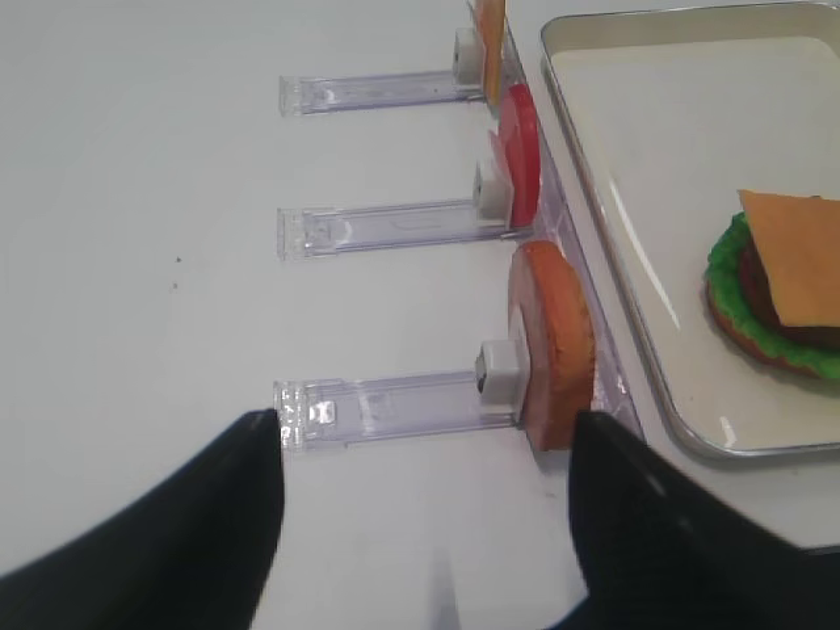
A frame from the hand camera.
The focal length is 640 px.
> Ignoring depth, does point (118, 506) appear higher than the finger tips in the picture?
nope
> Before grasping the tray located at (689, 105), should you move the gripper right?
yep
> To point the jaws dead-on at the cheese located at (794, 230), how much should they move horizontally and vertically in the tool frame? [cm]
right by 19.7, then down by 2.7
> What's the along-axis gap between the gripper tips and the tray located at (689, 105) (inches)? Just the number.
15.3
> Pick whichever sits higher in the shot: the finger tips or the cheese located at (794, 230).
the cheese located at (794, 230)
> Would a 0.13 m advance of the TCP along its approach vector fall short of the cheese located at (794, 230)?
yep
